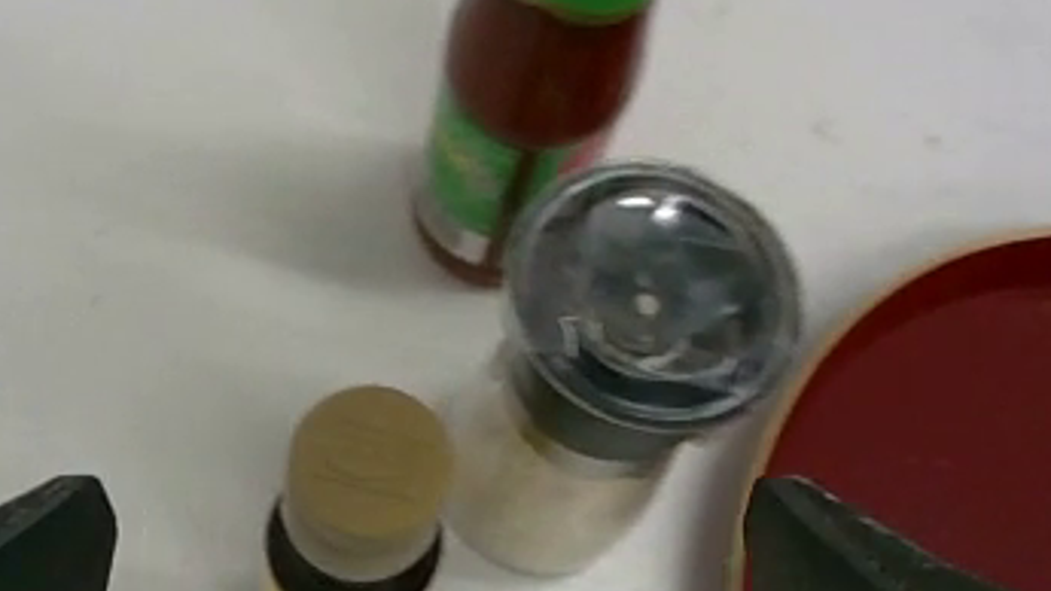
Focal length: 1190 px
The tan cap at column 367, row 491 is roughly 3 centimeters across.
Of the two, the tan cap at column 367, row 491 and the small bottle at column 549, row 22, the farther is the small bottle.
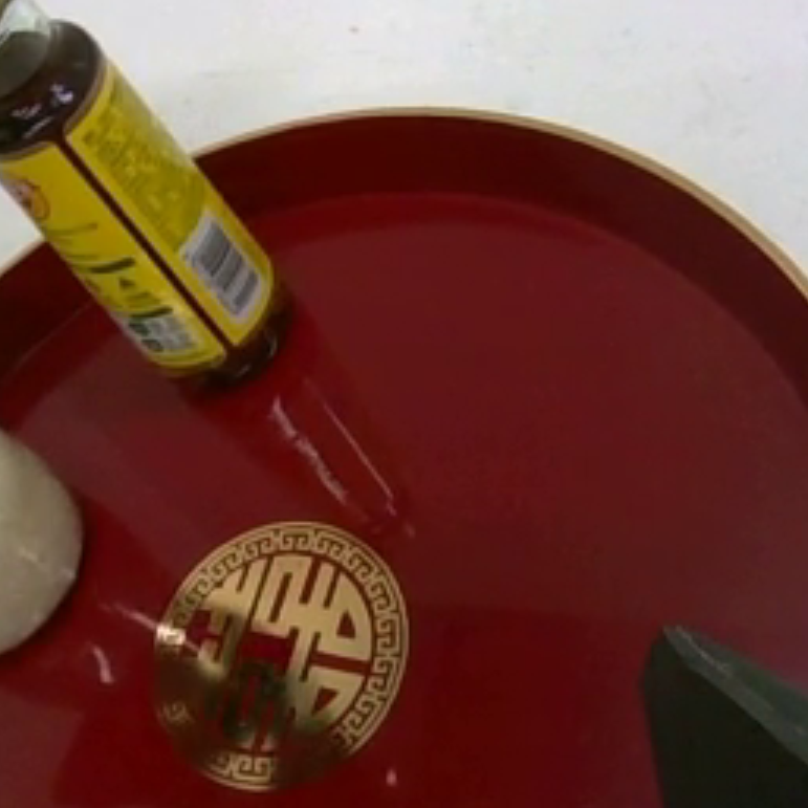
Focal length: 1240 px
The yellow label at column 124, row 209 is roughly 4 centimeters across.
